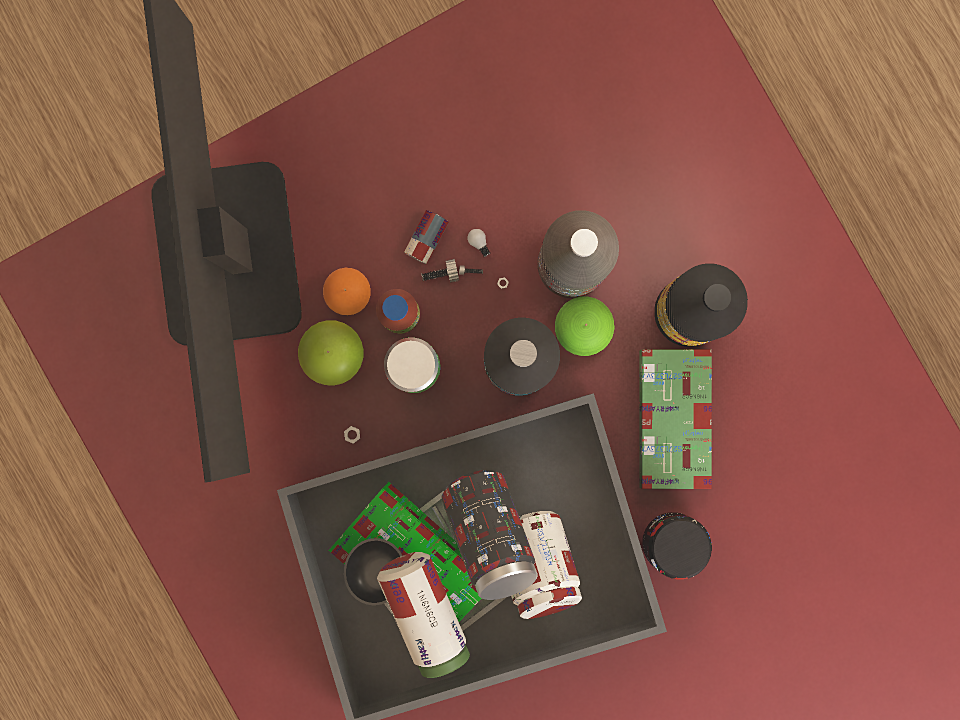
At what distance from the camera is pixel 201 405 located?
2.10 m

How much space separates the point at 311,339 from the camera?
2464mm

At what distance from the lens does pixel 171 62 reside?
87.15 inches

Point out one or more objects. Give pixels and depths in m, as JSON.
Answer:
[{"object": "box", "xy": [675, 419], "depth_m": 2.490}, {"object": "bowl", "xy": [368, 569], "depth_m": 2.458}]

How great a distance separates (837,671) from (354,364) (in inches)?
28.43

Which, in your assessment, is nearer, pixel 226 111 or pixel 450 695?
pixel 450 695

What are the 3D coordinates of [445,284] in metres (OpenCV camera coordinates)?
(-0.044, -0.096, 2.533)

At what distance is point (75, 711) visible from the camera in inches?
130.14

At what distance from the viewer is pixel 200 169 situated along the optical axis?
7.695ft

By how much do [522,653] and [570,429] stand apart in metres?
0.29

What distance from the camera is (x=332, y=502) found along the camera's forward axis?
252.2 cm

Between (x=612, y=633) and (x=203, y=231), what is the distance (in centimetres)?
70.9

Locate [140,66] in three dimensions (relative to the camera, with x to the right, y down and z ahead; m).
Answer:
(-0.568, -0.491, 3.336)

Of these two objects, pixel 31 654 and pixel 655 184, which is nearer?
pixel 655 184

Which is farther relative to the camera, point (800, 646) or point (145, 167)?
point (145, 167)

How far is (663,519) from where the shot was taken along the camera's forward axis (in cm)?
243.8

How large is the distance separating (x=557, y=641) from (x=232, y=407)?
0.52 m

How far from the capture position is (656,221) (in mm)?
2535
